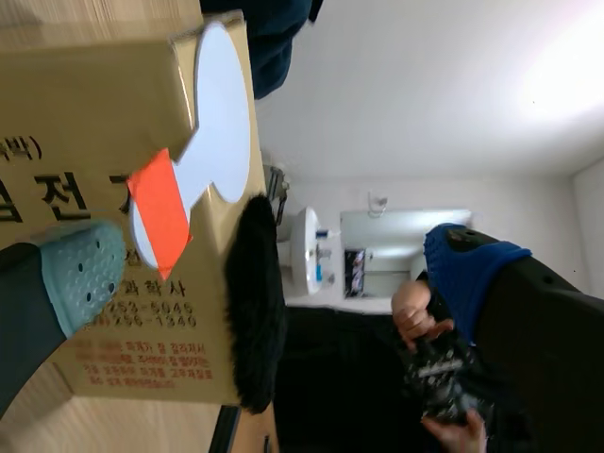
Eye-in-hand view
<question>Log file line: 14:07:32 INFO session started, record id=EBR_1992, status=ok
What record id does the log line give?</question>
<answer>The log line gives the record id EBR_1992.</answer>
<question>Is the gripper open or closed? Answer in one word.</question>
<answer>Open</answer>
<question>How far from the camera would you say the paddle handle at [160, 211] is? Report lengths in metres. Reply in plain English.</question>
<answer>In camera coordinates, the paddle handle at [160, 211] has a depth of 0.094 meters.</answer>
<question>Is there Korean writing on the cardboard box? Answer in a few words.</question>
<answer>Yes, there is.</answer>
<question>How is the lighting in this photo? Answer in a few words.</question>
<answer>Bright, with a glare at upper right</answer>
